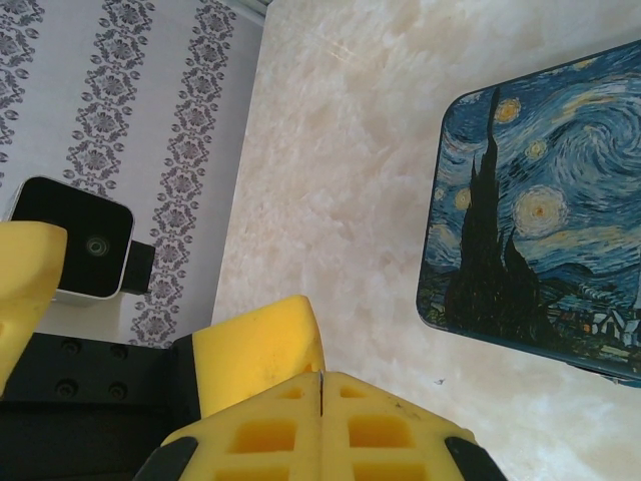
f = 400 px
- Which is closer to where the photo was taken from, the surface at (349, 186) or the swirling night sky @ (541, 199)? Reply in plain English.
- The swirling night sky @ (541, 199) is in front.
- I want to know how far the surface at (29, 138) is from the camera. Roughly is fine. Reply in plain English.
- The surface at (29, 138) sits about 542 millimeters away.
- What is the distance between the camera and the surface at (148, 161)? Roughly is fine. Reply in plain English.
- I'd say 633 millimeters.
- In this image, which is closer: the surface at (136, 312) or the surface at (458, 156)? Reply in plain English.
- The surface at (458, 156) sits closer.
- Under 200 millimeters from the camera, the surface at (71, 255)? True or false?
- true
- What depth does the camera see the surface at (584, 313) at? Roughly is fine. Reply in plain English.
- Close to 150 millimeters.
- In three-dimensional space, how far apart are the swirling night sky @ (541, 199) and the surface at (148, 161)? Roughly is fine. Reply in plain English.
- ~606 millimeters
